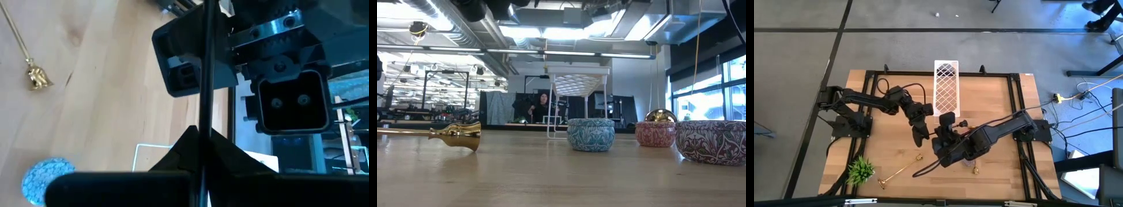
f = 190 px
Input: Out of pixel (84, 69) and pixel (302, 33), which is closer in?
[a] pixel (302, 33)
[b] pixel (84, 69)
Output: a
Input: Please compare pixel (51, 78) and pixel (126, 12) and say which is nearer to the camera.
[a] pixel (126, 12)
[b] pixel (51, 78)
Output: b
Input: How far off is pixel (115, 83) from whoever took this picture?
[a] 39.8 inches
[b] 15.0 inches
[c] 24.4 inches
Output: b
Input: depth of pixel (51, 84)
[a] 7.4 inches
[b] 12.0 inches
Output: b
Input: Checking: how far is pixel (53, 115) from my camera right now?
[a] 11.8 inches
[b] 6.7 inches
Output: a
Input: What is the direct line distance between pixel (126, 12) and pixel (302, 33)?
[a] 16.0 inches
[b] 26.2 inches
Output: a
